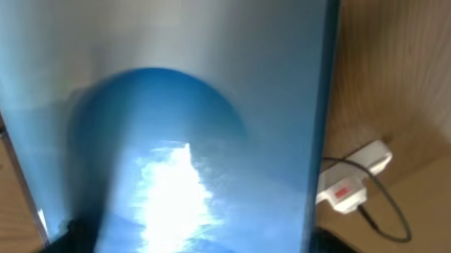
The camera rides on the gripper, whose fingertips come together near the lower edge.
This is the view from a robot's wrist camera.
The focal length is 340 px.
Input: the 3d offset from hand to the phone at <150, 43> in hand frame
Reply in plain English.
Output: Measured from the fingertips in the gripper frame, the phone at <150, 43> lies 1.0 cm left, 5.6 cm up and 0.6 cm forward.
